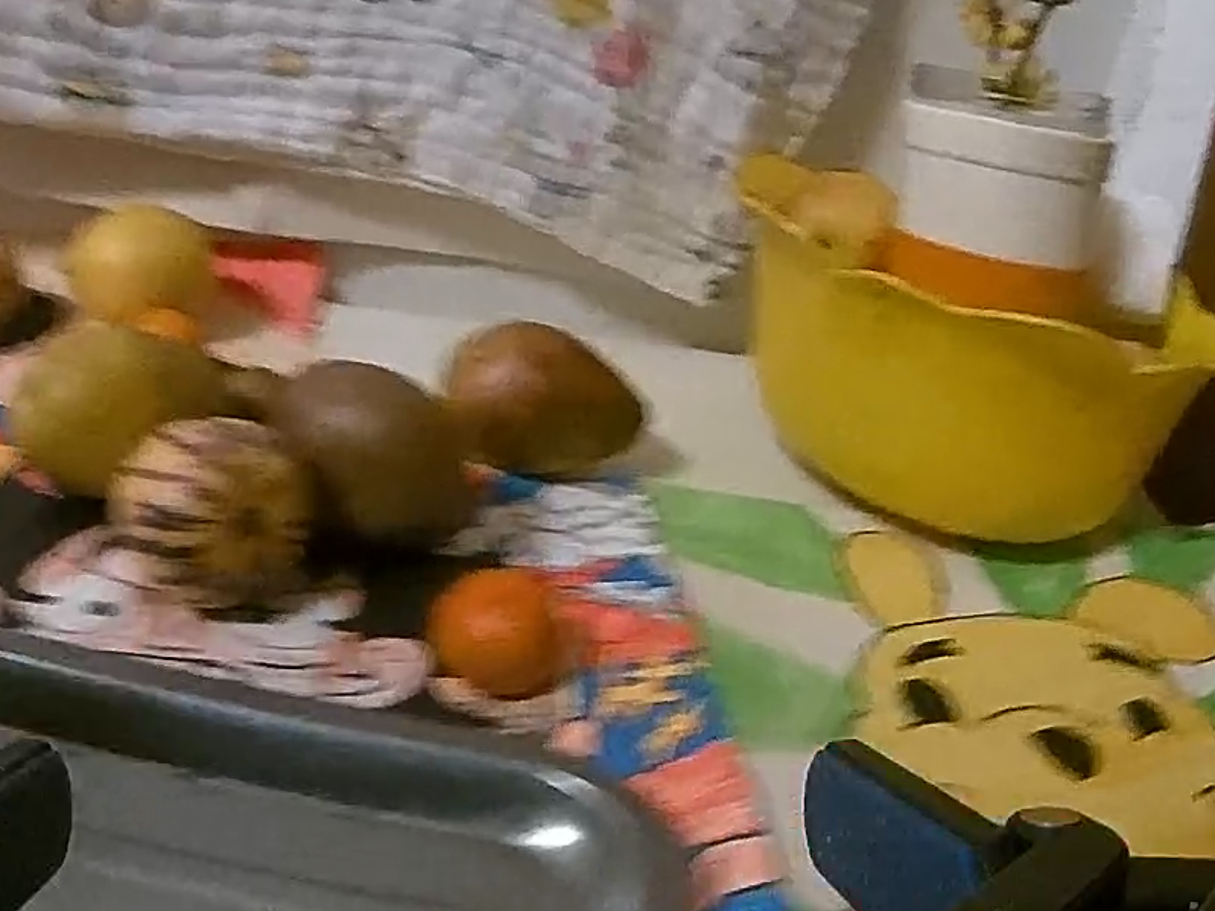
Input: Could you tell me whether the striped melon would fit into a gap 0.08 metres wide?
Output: Yes
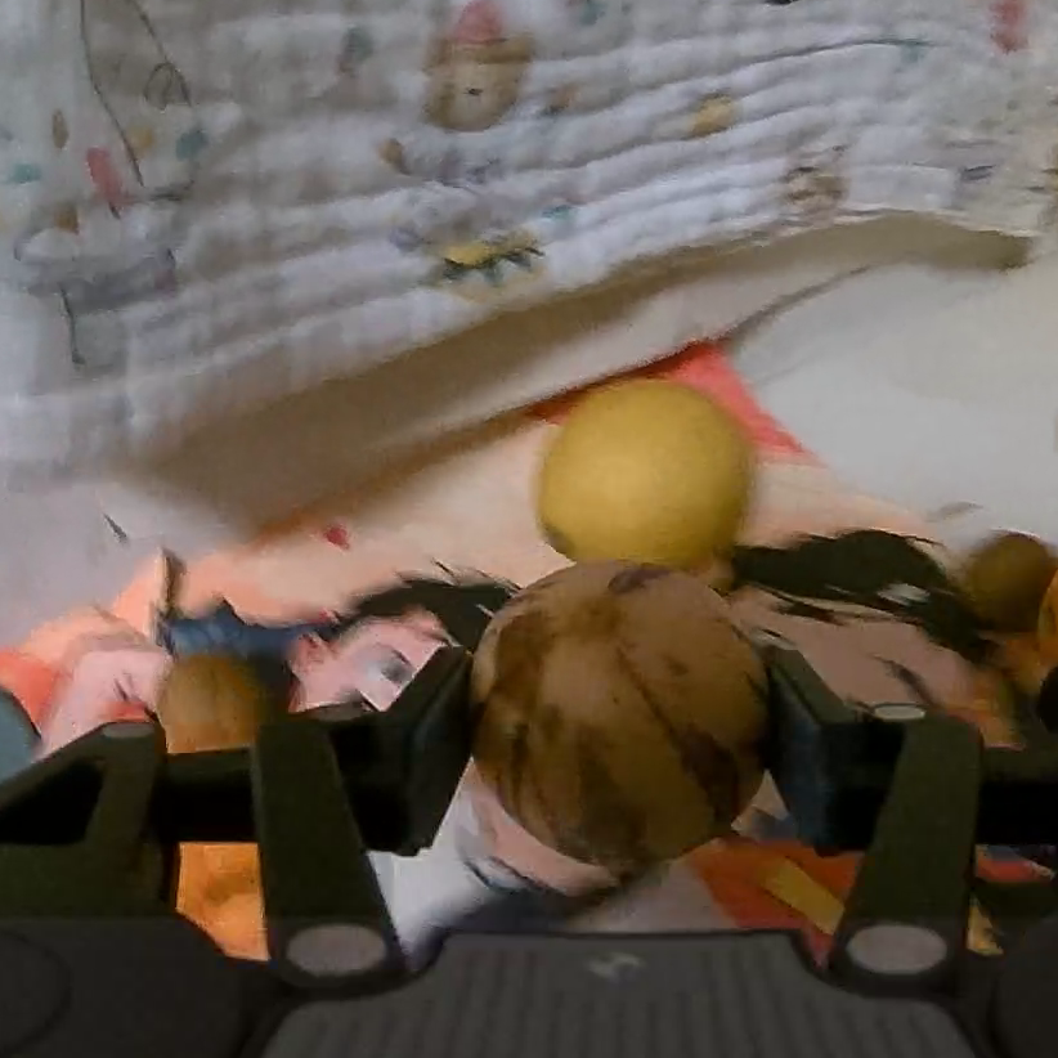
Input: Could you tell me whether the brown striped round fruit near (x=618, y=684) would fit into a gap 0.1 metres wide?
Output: Yes
